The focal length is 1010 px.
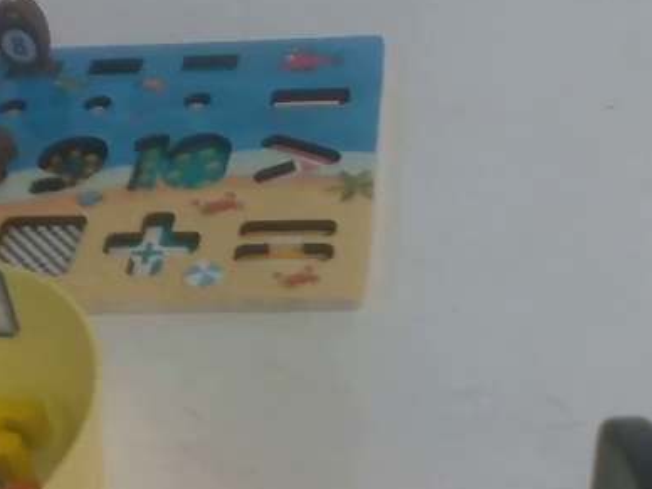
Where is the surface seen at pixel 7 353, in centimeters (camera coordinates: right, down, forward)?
(-9.2, 3.2, 29.1)

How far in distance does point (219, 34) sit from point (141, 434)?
229mm

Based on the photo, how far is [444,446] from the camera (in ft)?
0.906

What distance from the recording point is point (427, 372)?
11.73 inches

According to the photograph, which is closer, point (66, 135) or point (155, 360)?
point (155, 360)

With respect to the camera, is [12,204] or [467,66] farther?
[467,66]

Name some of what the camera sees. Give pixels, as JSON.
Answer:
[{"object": "yellow bowl", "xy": [74, 405]}]

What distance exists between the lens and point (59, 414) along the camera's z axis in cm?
28.3

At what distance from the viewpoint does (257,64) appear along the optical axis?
43.4 centimetres

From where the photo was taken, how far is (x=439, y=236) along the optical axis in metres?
0.345

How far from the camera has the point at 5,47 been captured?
431 millimetres

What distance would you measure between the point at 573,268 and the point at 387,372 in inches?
2.85

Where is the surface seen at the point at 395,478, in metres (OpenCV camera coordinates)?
(0.019, 0.062, 0.269)

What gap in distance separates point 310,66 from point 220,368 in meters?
0.168

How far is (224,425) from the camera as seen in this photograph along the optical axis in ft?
0.950

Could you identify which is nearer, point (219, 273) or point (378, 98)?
point (219, 273)

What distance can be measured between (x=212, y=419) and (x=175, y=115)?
0.157 meters

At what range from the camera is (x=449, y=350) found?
0.997 feet
